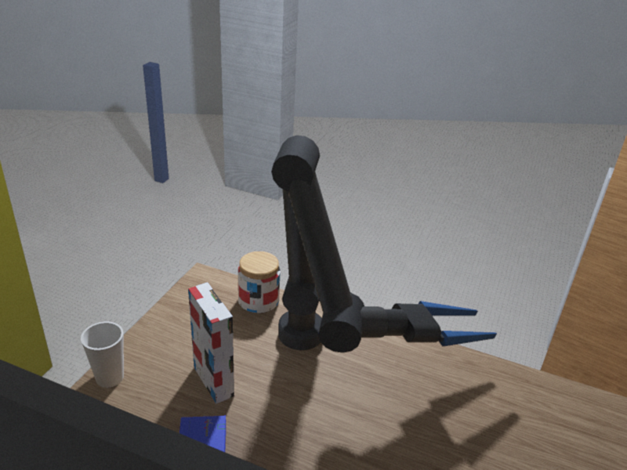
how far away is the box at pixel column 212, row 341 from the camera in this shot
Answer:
37.9 in
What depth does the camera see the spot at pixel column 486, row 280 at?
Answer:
111.0 in
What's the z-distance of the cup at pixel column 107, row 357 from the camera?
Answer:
39.7 in
